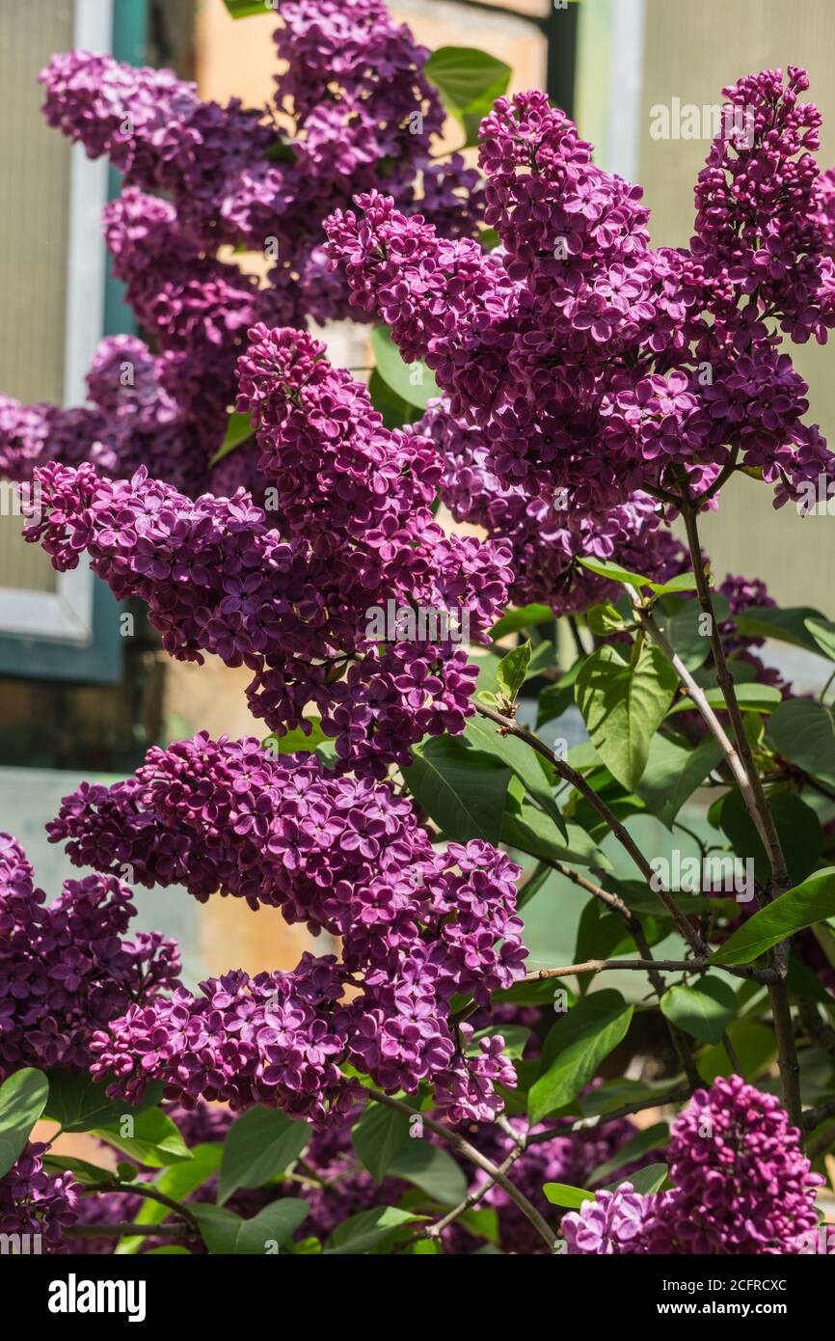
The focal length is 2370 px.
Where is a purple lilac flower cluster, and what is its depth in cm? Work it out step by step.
Location: (306, 567)
Edges: (44, 467), (474, 668)
Size in the image = √((474 − 44)² + (668 − 467)²) = 475 px
Actual size ≈ 19.9 cm
Depth = focal length × actual size ÷ size in the image = 2370 × 19.9 ÷ 475 = 99.3 cm
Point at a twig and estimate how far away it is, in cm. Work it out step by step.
Location: (762, 824)
Edges: (686, 496), (799, 1124)
Size in the image = √((799 − 686)² + (1124 − 496)²) = 638 px
Actual size ≈ 28.0 cm
Depth = focal length × actual size ÷ size in the image = 2370 × 28.0 ÷ 638 = 104.0 cm
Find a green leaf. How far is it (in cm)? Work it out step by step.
Location: (625, 707)
Edges: (621, 783), (645, 643)
Size in the image = √((645 − 621)² + (783 − 643)²) = 142 px
Actual size ≈ 6.6 cm
Depth = focal length × actual size ÷ size in the image = 2370 × 6.6 ÷ 142 = 110.2 cm
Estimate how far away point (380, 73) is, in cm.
130.3
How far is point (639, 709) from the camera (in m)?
1.11
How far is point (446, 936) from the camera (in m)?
0.97
